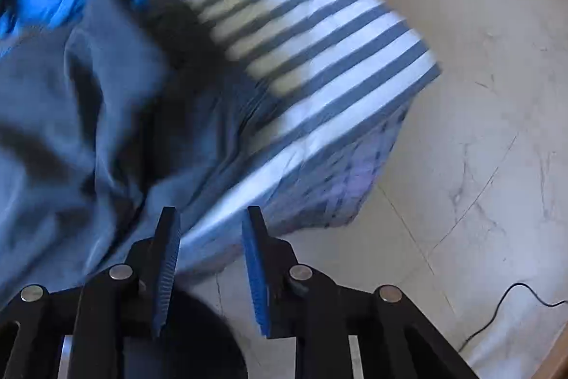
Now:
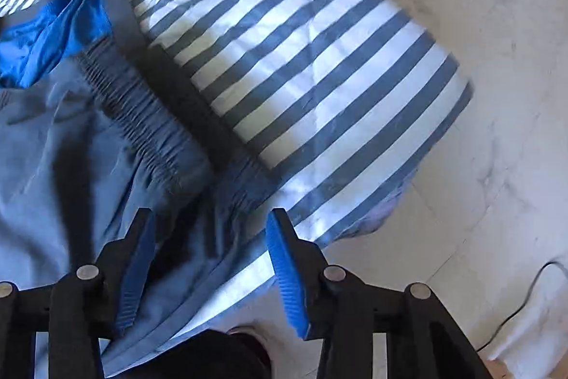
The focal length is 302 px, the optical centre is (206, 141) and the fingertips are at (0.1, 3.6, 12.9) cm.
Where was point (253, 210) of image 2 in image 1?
[255, 131]
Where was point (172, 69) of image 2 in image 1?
[195, 24]
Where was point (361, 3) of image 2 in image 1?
out of view
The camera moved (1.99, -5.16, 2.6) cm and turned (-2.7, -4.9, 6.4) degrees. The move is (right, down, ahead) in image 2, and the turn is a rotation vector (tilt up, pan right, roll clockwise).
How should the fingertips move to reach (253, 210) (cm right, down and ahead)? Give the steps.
Match in image 1: (255, 131)
Lens distortion: small
Without the rotation = (255, 131) rotated by (2.7, 4.9, -6.4) degrees = (280, 109)
Parallax in y = 109 − 210 = -101 px
Pixels from centre = 109 − 141 = -32 px
Depth = (focal length × move down − pixels from centre × move ahead) ÷ parallax = (302 × (-5.16) − (-32) × 2.6) ÷ (-101) = (-1558.32 − (-83.2)) ÷ (-101) = -1475.12 ÷ (-101) = 14.6 cm
Right of the camera = (x − centre x) × depth ÷ focal length = (253 − 206) × 14.6 ÷ 302 = 2.3 cm
Down from the camera = (y − centre y) × depth ÷ focal length = (210 − 141) × 14.6 ÷ 302 = 3.3 cm
From the fingertips = (right, down, depth) − fingertips = (2.3, 3.3, 14.6) − (0.1, 3.6, 12.9) = (2.2, -0.3, 1.7) cm
Is that point where the fingertips would close? no
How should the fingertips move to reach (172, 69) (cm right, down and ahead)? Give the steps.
Match in image 1: (195, 24)
Lens distortion: too large to triangulate
Estimated depth ≈ 17.6 cm
Right of the camera ≈ -2.1 cm
Down from the camera ≈ -4.3 cm
From the fingertips = (right, down, depth) − fingertips = (-2.1, -4.3, 17.6) − (0.1, 3.6, 12.9) = (-2.2, -7.9, 4.7) cm
Is that point where the fingertips would close? no
